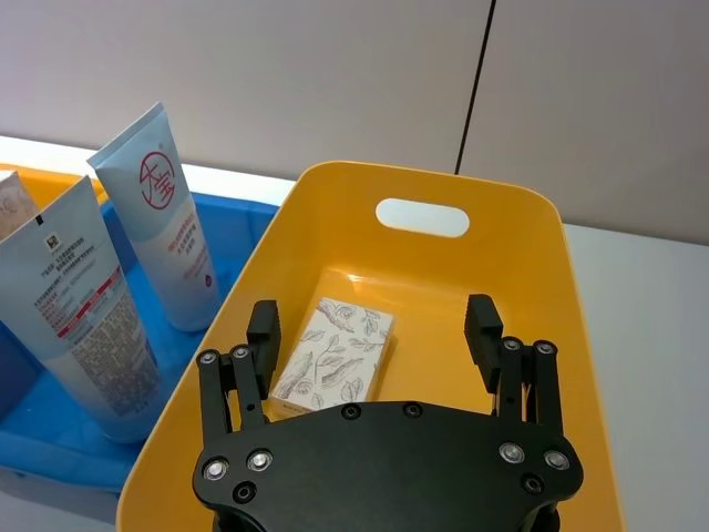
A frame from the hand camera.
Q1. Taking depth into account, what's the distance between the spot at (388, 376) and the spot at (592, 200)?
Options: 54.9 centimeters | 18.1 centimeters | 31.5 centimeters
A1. 31.5 centimeters

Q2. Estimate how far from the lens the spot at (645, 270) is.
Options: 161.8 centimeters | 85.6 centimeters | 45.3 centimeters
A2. 45.3 centimeters

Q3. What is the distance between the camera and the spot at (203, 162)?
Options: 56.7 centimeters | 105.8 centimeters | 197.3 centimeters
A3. 56.7 centimeters

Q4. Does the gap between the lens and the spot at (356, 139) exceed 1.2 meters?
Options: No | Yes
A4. No

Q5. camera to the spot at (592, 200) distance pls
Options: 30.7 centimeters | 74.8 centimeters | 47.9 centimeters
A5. 47.9 centimeters

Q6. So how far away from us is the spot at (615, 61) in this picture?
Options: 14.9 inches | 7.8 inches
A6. 14.9 inches

